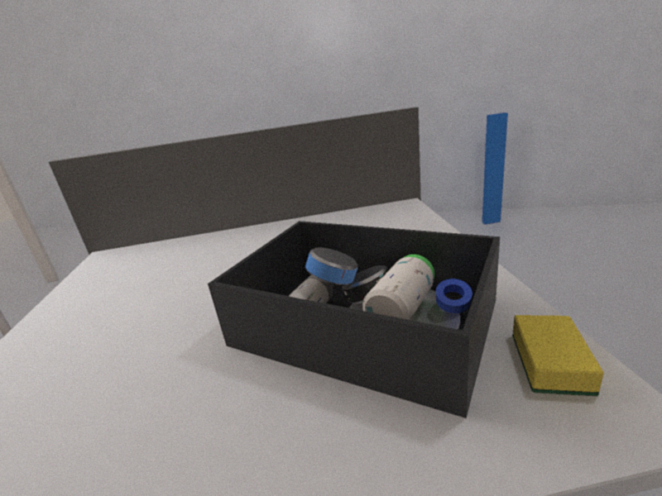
Operator: Estimate the distance between the camera and the sponge at (556, 355). (Unit: centimetres)
Robot: 46.4 centimeters.
Operator: More than 60 centimeters between the camera and the spot at (252, 200)?
Robot: Yes.
Operator: How far off is the sponge at (556, 355) from the spot at (485, 367), in centimetres?
Robot: 8.8 centimeters.
Operator: Give the depth of the spot at (496, 364) relative to the camera. (Unit: centimetres)
Robot: 51.3 centimeters.
Operator: The spot at (327, 225) or the can at (331, 266), farther from camera?
Robot: The spot at (327, 225).
Operator: How far is the spot at (416, 307) from where the picture was taken, in centimetres?
Robot: 54.2 centimeters.
Operator: Length of the straight line joining the spot at (218, 295) and the spot at (416, 307), in centimetres?
Robot: 29.5 centimeters.
